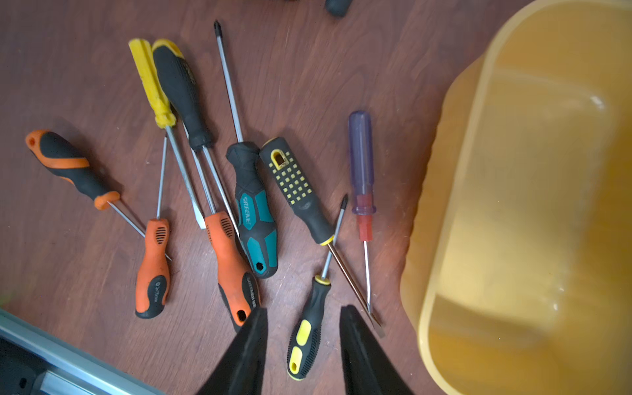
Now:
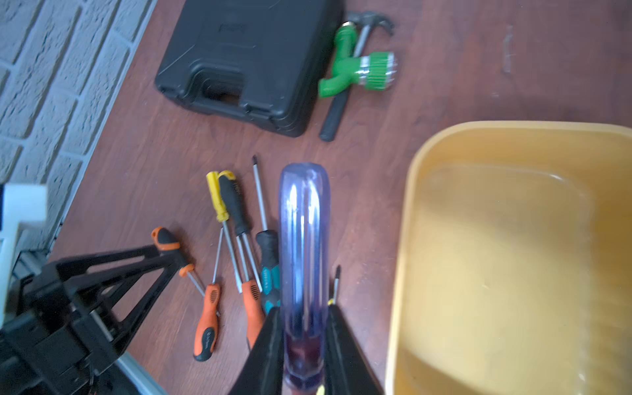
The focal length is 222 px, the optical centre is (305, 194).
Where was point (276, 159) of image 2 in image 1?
[252, 35]
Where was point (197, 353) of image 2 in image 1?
[141, 309]
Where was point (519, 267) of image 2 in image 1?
[535, 192]
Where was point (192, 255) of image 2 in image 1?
[114, 179]
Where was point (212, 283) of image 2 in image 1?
[157, 218]
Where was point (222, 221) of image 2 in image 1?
[165, 127]
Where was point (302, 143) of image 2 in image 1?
[295, 14]
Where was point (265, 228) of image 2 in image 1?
[240, 139]
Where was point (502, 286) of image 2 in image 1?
[515, 211]
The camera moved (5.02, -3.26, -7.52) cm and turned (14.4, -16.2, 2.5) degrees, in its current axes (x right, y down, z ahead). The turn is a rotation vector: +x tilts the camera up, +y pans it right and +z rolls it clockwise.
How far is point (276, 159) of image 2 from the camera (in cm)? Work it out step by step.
Same point in image 1: (252, 35)
Lens distortion: small, but non-square pixels can throw off triangulation
Estimated depth ≈ 30.5 cm
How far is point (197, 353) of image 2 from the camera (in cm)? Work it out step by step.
Same point in image 1: (141, 309)
Lens distortion: small, but non-square pixels can throw off triangulation
Estimated depth ≈ 27.0 cm
